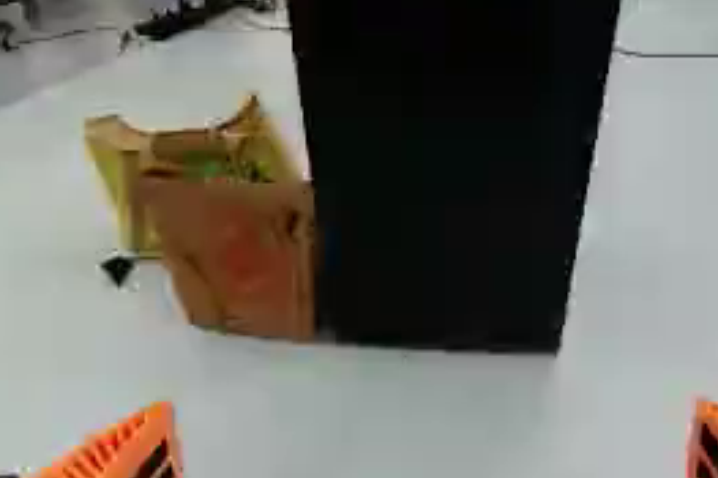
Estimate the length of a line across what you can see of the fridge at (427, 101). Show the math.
True size ≈ 44.4 cm
Opposite edges: (298, 97), (601, 107)
Apparent size = √((601 - 298)² + (107 - 97)²) = 303 px
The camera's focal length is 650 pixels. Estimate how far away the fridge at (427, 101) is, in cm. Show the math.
Depth = focal length × true size / apparent size = 650 × 44.4 / 303 = 95.2 cm
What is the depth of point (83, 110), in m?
2.08
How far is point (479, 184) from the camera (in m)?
1.04
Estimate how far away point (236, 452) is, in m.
1.11
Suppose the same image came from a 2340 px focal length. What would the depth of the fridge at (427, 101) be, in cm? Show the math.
Depth = focal length × true size / apparent size = 2340 × 44.4 / 303 = 342.9 cm
